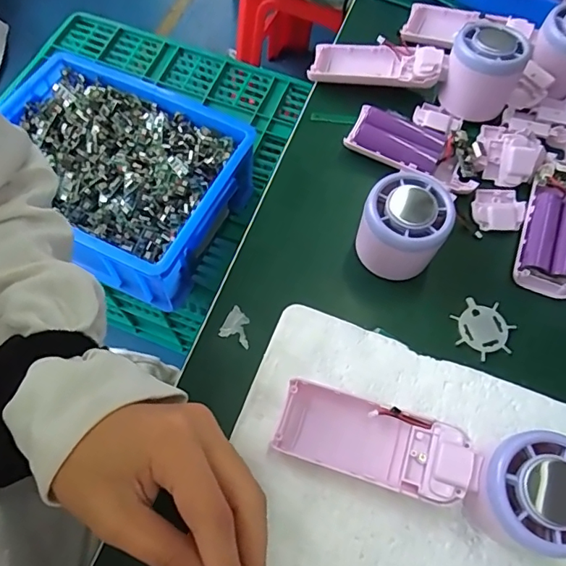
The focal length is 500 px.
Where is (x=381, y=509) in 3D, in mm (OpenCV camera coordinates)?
(55, 128, 280)

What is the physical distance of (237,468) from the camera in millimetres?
247

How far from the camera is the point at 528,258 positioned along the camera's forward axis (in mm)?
342

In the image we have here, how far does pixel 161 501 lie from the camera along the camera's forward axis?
0.797 feet

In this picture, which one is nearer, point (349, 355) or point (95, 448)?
point (95, 448)

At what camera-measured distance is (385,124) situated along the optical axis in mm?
387

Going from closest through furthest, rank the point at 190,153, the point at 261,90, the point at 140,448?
the point at 140,448 < the point at 190,153 < the point at 261,90

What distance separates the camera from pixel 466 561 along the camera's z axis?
271mm

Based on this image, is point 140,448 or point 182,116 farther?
point 182,116

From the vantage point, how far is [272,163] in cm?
84.5

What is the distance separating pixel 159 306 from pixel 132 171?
0.18 m

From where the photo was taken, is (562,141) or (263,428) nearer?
(263,428)

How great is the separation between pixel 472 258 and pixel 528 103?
0.15 m

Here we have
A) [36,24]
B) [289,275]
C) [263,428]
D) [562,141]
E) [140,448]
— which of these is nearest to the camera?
[140,448]

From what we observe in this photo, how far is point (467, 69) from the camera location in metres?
0.37

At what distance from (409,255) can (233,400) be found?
0.14 meters

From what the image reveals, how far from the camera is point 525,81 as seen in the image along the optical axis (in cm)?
41.3

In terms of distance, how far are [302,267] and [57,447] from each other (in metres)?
0.19

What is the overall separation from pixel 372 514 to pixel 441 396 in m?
0.08

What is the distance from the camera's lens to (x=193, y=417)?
25.2cm

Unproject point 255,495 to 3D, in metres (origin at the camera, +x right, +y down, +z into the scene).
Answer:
(-0.013, 0.105, 0.246)

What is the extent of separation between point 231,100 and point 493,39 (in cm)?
59.0

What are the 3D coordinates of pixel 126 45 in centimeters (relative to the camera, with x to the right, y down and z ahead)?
(-28.9, -43.8, 91.8)
